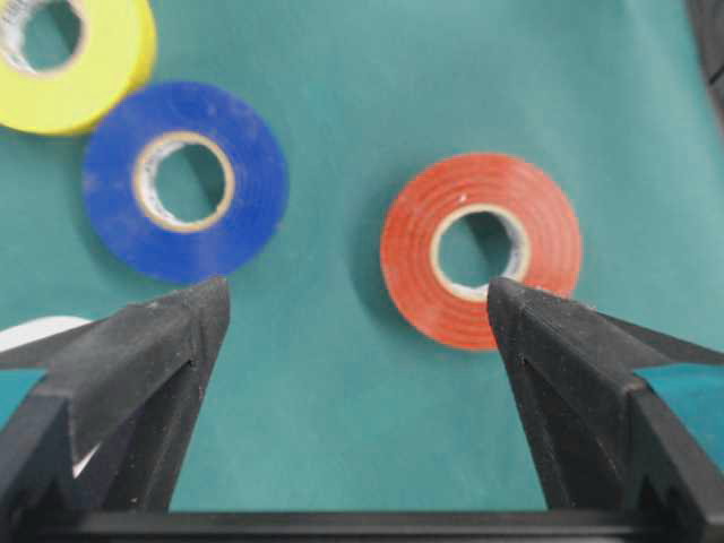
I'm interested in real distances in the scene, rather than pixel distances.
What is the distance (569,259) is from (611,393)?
0.175 metres

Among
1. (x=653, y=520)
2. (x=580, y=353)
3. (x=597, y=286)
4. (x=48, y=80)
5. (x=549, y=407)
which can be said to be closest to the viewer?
(x=653, y=520)

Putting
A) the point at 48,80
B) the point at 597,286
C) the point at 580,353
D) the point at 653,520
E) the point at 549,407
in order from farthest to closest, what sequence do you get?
the point at 597,286
the point at 48,80
the point at 549,407
the point at 580,353
the point at 653,520

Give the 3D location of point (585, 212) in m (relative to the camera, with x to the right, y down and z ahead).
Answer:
(0.093, -0.021, 0.286)

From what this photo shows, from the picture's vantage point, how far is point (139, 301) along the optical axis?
0.290m

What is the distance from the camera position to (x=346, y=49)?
28.3 centimetres

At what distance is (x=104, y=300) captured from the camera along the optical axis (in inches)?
11.42

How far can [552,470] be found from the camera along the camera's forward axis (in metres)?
0.130

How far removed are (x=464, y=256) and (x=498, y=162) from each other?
4.1 centimetres

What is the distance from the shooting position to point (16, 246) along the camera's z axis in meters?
0.289

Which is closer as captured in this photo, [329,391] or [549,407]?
[549,407]

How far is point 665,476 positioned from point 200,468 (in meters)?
0.236

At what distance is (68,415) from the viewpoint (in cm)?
9.0

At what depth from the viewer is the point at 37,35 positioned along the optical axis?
0.280 m

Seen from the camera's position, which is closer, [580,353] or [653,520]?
[653,520]

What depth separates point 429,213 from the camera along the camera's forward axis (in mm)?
268

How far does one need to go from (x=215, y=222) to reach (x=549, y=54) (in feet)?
0.479

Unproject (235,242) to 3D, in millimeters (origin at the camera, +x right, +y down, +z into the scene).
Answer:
(-43, -9, 270)

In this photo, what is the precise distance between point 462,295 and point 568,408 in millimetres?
137

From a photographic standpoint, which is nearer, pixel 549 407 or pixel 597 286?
pixel 549 407

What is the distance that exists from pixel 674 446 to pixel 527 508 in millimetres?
223

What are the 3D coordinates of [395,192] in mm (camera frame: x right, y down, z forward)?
(17, -29, 287)

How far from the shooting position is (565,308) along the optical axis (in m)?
0.136
